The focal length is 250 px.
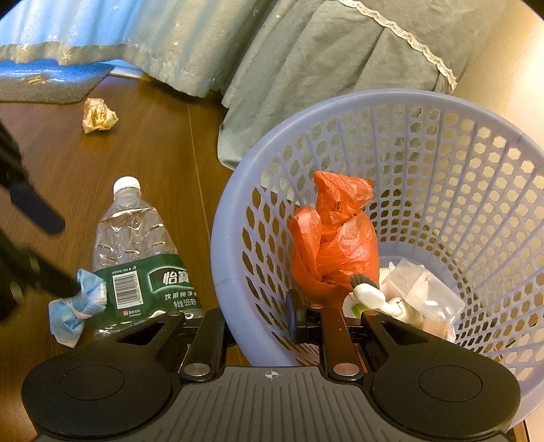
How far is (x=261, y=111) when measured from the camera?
37.0 centimetres

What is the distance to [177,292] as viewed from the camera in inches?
7.11

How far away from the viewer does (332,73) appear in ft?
1.07

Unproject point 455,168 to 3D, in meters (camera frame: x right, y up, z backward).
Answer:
(0.182, 0.069, -0.190)

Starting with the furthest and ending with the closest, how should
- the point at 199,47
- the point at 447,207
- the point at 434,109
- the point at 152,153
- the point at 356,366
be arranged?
the point at 199,47, the point at 152,153, the point at 447,207, the point at 434,109, the point at 356,366

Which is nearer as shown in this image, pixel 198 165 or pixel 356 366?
pixel 356 366

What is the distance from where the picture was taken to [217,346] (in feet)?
0.23

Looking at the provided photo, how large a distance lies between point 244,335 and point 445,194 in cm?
23.5

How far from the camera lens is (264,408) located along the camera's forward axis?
0.146ft

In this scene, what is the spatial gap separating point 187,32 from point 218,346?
672 millimetres

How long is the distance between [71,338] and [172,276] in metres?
0.10

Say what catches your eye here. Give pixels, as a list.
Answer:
- cream wall (503, 51)
- blue mat (44, 82)

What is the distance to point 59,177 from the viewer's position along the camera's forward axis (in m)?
0.22

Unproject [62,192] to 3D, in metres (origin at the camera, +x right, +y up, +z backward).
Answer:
(-0.235, 0.052, -0.210)

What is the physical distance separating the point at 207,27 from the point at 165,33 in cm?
13.5

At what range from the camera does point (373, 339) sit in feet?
0.24

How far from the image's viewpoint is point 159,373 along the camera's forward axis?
0.170 feet

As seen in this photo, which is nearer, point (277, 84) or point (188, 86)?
point (277, 84)
